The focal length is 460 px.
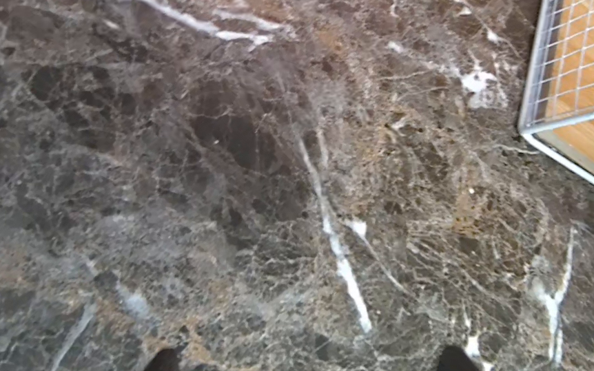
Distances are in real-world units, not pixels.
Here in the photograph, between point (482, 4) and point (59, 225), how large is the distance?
25.5cm

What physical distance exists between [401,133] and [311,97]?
0.173 feet

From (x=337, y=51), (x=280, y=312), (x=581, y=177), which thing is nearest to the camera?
(x=280, y=312)

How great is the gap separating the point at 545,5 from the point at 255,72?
0.207 metres

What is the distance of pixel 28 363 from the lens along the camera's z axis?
0.559 ft

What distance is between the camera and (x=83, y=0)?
0.188 m

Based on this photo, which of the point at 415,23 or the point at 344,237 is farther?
the point at 415,23

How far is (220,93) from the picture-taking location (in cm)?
20.6

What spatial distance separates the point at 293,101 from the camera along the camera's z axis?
0.718 feet

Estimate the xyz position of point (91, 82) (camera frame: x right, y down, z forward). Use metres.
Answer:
(-0.084, -0.040, 0.186)

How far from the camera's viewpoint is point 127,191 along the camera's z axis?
187mm

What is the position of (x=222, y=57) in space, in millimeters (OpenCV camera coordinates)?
(-35, -56, 208)

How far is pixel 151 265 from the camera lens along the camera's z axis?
0.618 feet

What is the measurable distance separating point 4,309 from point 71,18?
0.105 m

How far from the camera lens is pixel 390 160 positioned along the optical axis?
235mm

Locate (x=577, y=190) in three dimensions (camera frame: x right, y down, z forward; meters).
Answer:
(0.170, 0.001, 0.283)

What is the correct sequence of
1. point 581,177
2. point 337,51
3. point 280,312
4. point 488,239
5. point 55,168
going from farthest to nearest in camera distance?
point 581,177, point 488,239, point 337,51, point 280,312, point 55,168

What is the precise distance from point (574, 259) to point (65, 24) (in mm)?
287

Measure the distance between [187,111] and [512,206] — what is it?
0.599ft

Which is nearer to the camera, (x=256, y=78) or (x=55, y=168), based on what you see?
(x=55, y=168)

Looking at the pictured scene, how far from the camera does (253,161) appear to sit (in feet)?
0.683

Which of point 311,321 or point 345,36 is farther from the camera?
point 345,36

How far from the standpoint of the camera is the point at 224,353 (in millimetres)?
195
